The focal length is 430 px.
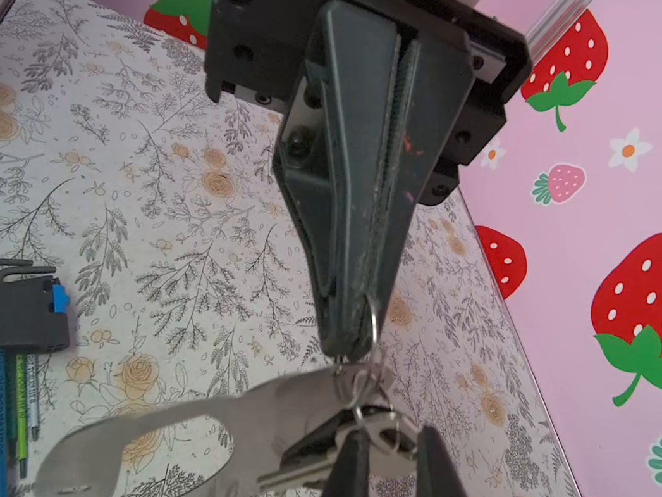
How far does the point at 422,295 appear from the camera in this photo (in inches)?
23.53

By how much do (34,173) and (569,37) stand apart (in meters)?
0.811

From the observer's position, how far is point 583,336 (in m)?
0.600

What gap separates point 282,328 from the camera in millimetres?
458

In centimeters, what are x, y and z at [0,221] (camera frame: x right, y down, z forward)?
(-26.2, -2.3, 38.6)

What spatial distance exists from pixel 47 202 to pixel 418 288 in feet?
1.408

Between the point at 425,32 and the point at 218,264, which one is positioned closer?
the point at 425,32

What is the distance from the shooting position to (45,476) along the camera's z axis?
313 mm

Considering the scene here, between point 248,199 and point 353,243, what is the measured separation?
0.449 m

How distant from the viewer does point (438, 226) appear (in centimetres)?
72.2

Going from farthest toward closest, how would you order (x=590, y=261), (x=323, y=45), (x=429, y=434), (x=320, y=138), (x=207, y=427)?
(x=590, y=261) → (x=207, y=427) → (x=320, y=138) → (x=323, y=45) → (x=429, y=434)

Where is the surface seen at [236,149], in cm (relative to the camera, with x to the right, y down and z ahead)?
(-12.0, -12.3, 57.2)

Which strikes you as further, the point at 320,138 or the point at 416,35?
the point at 320,138

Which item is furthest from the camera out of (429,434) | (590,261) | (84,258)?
(590,261)

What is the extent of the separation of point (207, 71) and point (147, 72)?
0.490 metres

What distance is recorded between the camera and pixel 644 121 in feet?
1.859

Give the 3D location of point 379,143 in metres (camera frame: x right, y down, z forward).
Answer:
(0.013, -0.025, 0.105)

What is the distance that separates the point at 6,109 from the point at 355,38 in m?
0.463

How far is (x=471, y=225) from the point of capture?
794mm

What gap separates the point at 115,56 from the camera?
558 millimetres

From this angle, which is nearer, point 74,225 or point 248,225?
point 74,225

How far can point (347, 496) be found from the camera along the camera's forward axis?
0.250ft

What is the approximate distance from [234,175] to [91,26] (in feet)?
0.828
